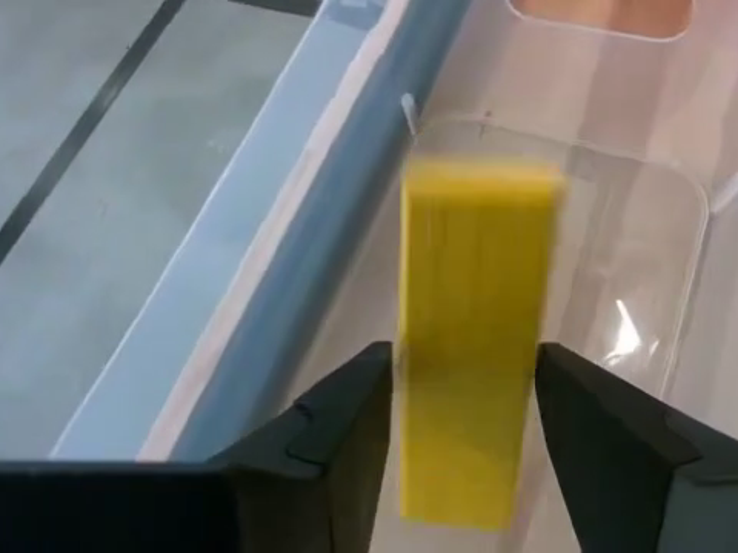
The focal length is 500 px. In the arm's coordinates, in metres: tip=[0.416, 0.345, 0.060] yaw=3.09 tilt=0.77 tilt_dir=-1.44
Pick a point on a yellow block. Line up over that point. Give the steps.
Yellow block: pixel (480, 205)
Spot straight below the gripper: (473, 367)
Gap right in the picture ≈ 0.005 m
Gap up in the picture ≈ 0.023 m
Picture right, in the arm's axes = (cos(yaw), sin(yaw)) = (cos(3.09), sin(3.09)) = (-0.999, 0.052)
Picture up, in the arm's axes = (-sin(yaw), cos(yaw)) = (-0.052, -0.999)
Move = gap right × picture right + gap up × picture up = 0.005 × (-0.999, 0.052) + 0.023 × (-0.052, -0.999) = (-0.006, -0.023) m
New position = tip + move = (0.416, 0.345) + (-0.006, -0.023) = (0.410, 0.322) m
Length of the move = √((-0.006)² + (-0.023)²) = 0.024 m
Lined up before moving (within 0.02 m)? 0.024 ≥ 0.02, so no
